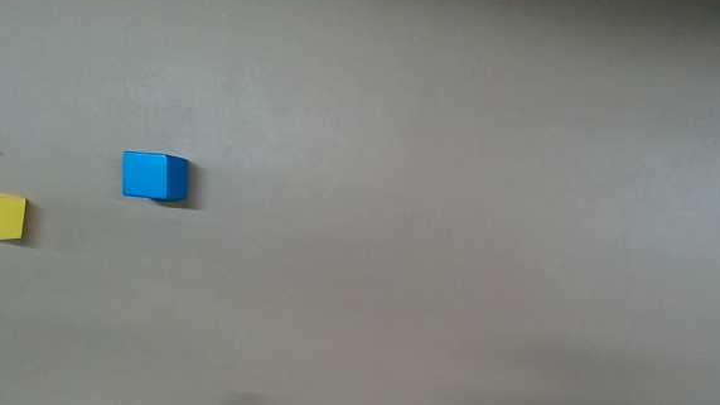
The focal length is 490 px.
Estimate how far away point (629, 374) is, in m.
0.617
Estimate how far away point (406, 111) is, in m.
0.575
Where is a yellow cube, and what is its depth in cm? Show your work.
Location: (11, 217)
Opposite edges: (13, 196), (13, 240)
Size in pixels = 240 - 196 = 44 px
True size ≈ 5.2 cm
Depth = focal length × true size / size in pixels = 490 × 5.2 / 44 = 57.9 cm
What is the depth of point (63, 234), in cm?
59.4
